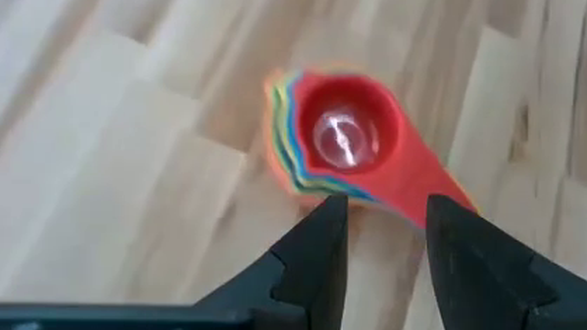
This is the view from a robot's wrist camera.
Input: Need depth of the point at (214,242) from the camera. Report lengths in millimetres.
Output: The distance between the lens and the point at (214,242) is 292 millimetres.
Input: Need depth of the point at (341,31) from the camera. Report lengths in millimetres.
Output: The distance between the lens and the point at (341,31) is 340 millimetres.
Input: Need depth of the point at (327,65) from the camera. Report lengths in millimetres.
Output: The distance between the lens and the point at (327,65) is 332 millimetres.
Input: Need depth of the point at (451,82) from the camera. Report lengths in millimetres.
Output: The distance between the lens and the point at (451,82) is 340 millimetres.
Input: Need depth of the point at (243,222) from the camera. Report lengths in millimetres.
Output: The distance between the lens and the point at (243,222) is 297 millimetres.
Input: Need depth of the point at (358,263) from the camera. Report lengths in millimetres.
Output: The distance between the lens and the point at (358,263) is 297 millimetres.
